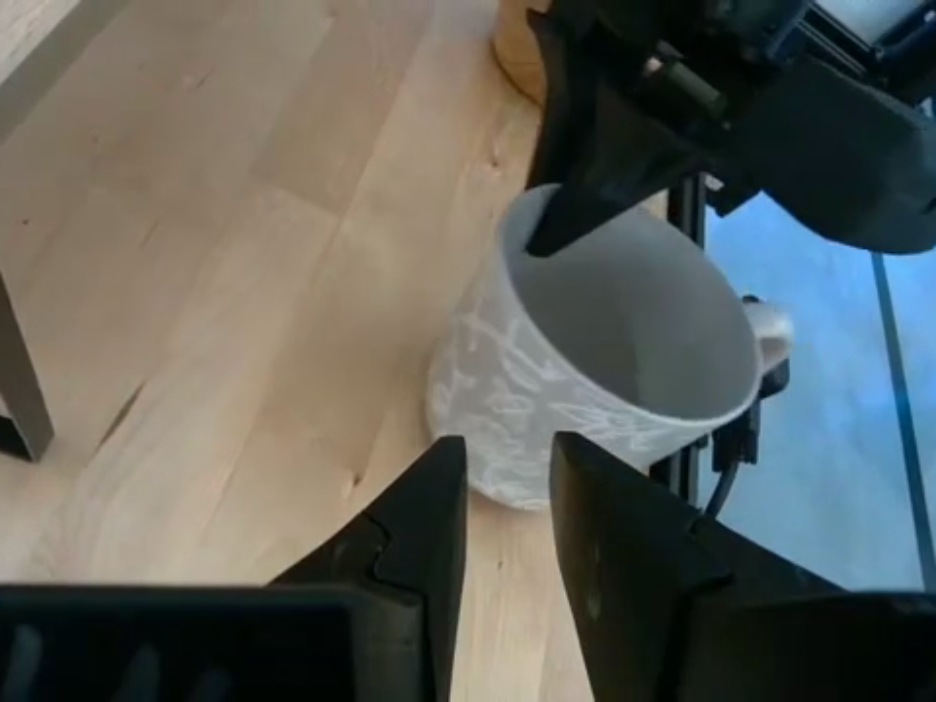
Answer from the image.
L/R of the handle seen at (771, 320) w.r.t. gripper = Right.
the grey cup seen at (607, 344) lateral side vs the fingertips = Right.
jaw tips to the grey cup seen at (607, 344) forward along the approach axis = 15.4 centimeters.
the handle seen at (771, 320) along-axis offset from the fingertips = 20.0 centimeters.
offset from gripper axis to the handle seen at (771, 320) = 15.3 centimeters to the right / 3.3 centimeters down.
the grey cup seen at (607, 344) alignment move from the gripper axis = 6.0 centimeters to the right / 2.9 centimeters down.
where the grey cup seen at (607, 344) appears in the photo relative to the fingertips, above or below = Above.
